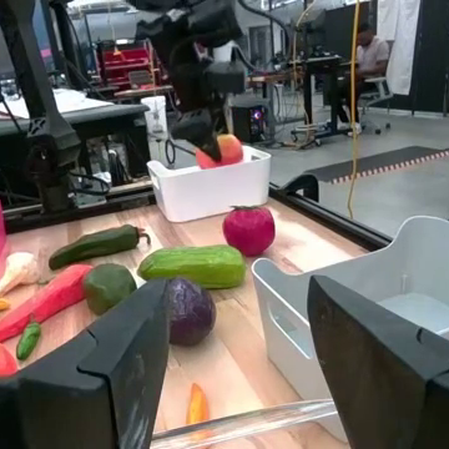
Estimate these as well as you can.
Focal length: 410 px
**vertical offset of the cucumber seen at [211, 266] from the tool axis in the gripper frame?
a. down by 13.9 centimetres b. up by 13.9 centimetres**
a. down by 13.9 centimetres

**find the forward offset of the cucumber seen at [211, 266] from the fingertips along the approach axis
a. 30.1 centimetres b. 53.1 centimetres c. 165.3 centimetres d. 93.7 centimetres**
a. 30.1 centimetres

